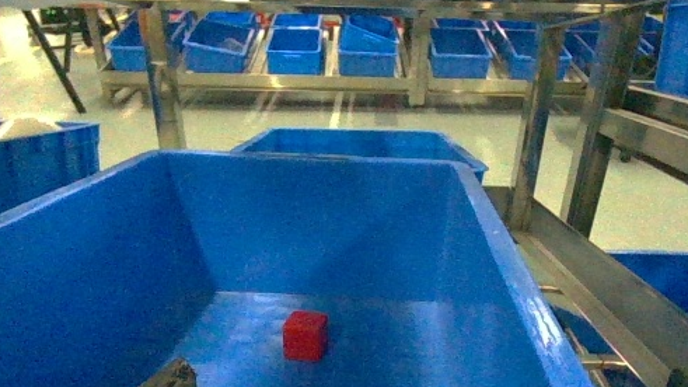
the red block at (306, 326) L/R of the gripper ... left
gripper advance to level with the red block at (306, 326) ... 0.346 m
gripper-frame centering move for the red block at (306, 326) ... 0.080 m left and 0.255 m down
